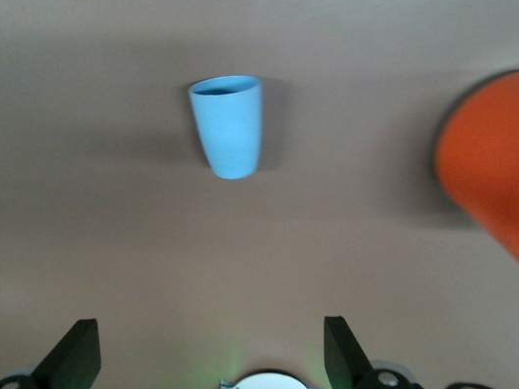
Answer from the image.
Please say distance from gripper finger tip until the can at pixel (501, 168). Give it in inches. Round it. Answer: 13 inches
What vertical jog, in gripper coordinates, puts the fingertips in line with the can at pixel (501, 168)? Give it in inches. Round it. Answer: 2 inches up
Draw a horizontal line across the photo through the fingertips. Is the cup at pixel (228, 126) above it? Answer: yep
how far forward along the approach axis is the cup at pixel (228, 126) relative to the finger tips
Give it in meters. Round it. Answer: 0.26 meters
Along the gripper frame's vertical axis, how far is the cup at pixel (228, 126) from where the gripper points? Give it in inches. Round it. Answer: 4 inches up
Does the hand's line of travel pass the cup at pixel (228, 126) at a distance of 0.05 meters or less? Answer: nope
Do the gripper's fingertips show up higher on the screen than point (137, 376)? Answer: yep
